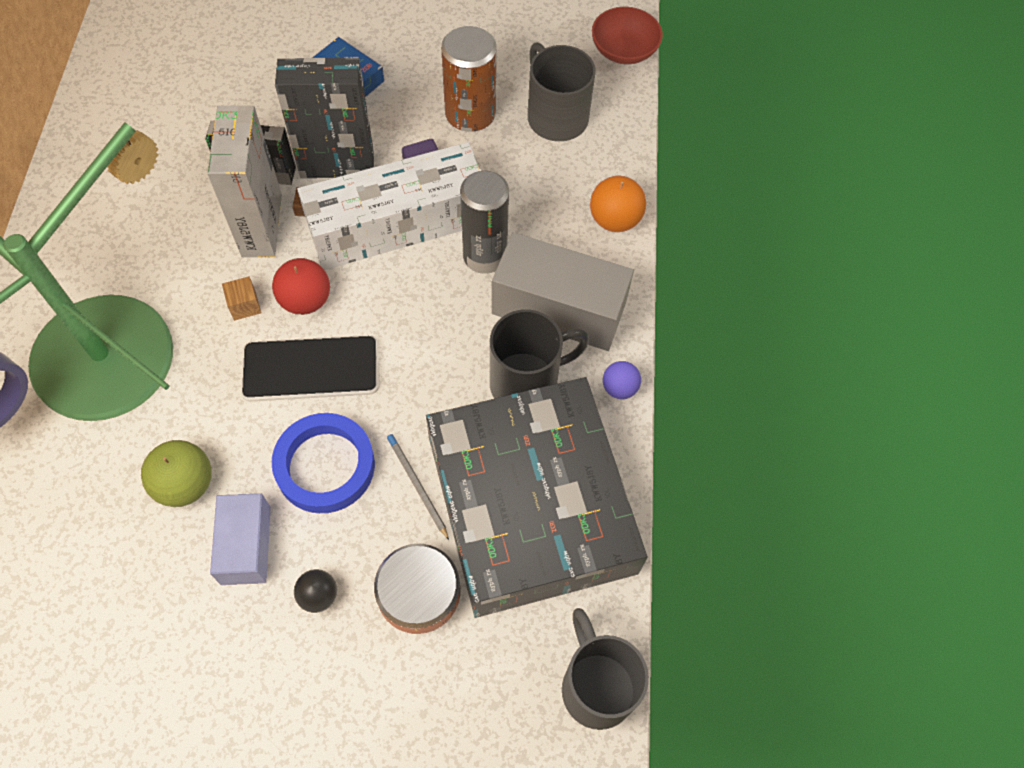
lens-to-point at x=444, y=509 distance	1031 mm
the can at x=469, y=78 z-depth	1162 mm
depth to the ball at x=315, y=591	947 mm
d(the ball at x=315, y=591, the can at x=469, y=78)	622 mm
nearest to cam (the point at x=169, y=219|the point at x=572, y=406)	The point at x=572, y=406
